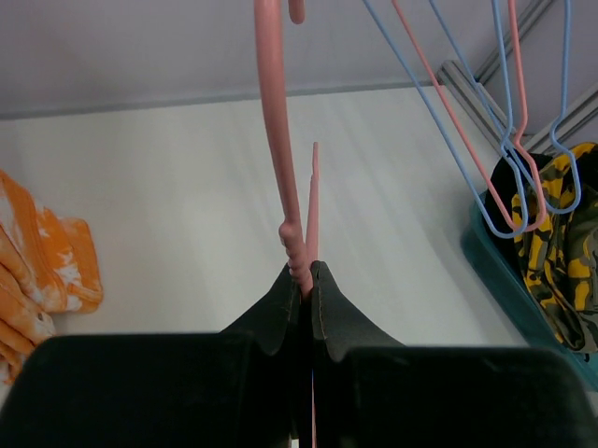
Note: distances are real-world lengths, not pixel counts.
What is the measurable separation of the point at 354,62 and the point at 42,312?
688 mm

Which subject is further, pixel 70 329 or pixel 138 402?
pixel 70 329

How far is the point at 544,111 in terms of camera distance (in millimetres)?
837

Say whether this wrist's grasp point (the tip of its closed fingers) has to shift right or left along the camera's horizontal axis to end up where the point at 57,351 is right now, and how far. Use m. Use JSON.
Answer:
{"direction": "left", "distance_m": 0.025}

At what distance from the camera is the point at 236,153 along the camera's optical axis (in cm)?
62.7

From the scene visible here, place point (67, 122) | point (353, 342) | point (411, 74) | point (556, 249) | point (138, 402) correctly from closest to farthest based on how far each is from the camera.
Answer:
1. point (138, 402)
2. point (353, 342)
3. point (556, 249)
4. point (67, 122)
5. point (411, 74)

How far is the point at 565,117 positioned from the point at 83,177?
827 mm

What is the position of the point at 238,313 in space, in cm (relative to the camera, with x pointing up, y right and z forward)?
(-12.1, -8.9, 49.7)

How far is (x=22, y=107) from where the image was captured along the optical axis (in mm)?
573

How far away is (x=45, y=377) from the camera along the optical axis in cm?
3.3

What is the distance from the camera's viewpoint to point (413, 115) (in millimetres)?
794

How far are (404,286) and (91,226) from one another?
47.2 cm

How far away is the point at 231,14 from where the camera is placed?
0.569 meters

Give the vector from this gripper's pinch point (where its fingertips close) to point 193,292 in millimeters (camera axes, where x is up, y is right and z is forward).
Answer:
(-73, -150, 346)

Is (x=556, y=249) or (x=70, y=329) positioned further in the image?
(x=556, y=249)

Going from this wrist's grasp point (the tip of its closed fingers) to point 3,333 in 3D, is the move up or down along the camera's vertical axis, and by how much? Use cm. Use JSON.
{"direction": "down", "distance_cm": 6.5}

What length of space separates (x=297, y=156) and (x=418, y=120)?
1.010ft

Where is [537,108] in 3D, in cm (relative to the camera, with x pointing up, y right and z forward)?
(27.3, 55.0, 84.9)

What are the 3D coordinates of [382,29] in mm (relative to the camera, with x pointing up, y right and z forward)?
(371, 150, 688)

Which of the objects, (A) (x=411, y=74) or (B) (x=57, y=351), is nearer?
(B) (x=57, y=351)

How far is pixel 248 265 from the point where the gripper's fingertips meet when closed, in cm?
39.5

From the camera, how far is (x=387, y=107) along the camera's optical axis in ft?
2.571

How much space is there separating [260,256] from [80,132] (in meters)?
0.351

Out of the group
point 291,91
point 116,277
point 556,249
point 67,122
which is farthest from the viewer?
point 291,91

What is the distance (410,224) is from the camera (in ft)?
2.113

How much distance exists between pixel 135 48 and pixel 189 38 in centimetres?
8.4

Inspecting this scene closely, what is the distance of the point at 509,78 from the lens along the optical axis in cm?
90.3
